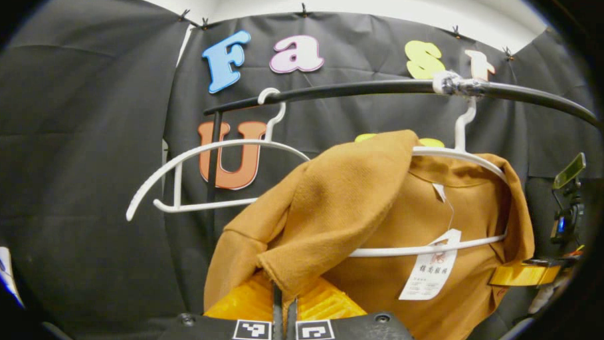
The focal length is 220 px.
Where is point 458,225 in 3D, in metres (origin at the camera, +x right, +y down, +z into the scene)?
(0.153, 0.060, 0.161)

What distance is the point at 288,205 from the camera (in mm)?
139

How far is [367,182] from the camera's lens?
4.96 inches

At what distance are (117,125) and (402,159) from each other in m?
0.89

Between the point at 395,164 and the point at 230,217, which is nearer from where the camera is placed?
the point at 395,164

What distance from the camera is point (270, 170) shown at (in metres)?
0.76

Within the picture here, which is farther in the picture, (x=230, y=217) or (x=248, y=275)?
(x=230, y=217)

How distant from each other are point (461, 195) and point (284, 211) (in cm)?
17.4

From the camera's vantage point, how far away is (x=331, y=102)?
0.72 m

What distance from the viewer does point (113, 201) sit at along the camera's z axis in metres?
0.56

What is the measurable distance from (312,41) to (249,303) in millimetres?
925

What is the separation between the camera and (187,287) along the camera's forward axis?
79.0cm

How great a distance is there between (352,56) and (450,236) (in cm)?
78.7

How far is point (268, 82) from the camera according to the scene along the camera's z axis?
75.7cm

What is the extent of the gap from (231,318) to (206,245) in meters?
0.88

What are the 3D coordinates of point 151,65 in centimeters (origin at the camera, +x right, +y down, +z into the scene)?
(-63.2, -51.0, 64.1)

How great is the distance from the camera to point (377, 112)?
0.69m

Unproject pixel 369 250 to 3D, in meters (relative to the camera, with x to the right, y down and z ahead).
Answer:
(0.054, 0.071, 0.152)

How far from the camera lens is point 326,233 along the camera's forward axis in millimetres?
115

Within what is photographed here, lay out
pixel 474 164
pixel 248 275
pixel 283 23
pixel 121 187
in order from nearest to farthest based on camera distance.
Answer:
pixel 248 275, pixel 474 164, pixel 121 187, pixel 283 23

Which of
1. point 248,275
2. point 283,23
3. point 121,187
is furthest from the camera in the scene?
point 283,23

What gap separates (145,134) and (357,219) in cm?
89.4

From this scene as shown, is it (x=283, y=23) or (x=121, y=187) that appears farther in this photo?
(x=283, y=23)
